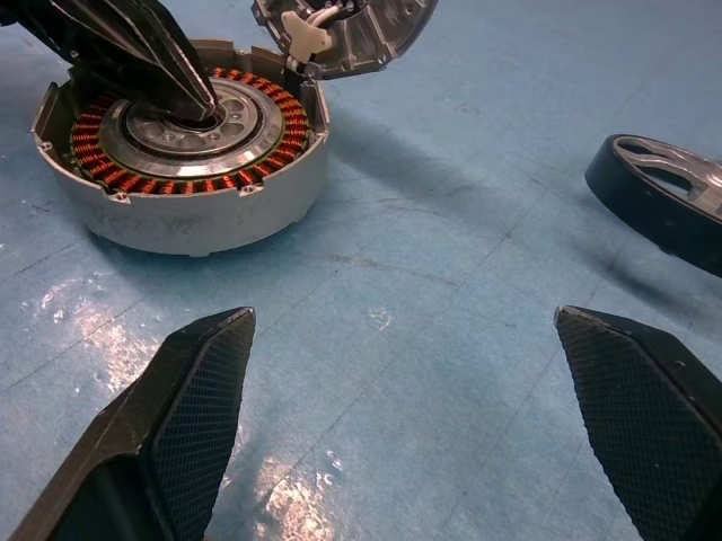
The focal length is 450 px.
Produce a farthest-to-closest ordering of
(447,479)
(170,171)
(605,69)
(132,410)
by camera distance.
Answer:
(605,69)
(170,171)
(447,479)
(132,410)

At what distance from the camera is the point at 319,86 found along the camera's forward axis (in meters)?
0.17

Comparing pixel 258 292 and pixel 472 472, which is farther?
pixel 258 292

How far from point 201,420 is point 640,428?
0.07 metres

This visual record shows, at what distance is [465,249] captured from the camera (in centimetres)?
17.5

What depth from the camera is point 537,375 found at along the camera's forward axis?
0.14m

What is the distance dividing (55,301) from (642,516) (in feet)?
0.54

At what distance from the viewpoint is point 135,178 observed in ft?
0.46

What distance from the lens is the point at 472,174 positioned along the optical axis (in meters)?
0.20

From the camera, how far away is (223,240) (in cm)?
14.4

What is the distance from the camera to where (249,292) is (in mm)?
153

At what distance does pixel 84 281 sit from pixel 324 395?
0.297 feet

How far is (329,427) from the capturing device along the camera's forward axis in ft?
0.42

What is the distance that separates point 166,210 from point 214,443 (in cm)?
7.7

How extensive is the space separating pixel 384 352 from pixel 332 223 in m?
0.06

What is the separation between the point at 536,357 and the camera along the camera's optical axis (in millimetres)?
148

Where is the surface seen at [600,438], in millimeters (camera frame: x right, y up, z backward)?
(46, -32, -83)

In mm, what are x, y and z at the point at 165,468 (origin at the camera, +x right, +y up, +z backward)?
(-27, -27, -61)

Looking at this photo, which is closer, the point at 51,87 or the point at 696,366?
the point at 696,366

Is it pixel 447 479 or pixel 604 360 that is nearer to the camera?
pixel 604 360

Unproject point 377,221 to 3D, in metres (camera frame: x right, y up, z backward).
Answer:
(0.009, 0.020, -0.180)

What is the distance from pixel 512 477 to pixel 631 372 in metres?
0.06

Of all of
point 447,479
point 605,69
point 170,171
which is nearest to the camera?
point 447,479
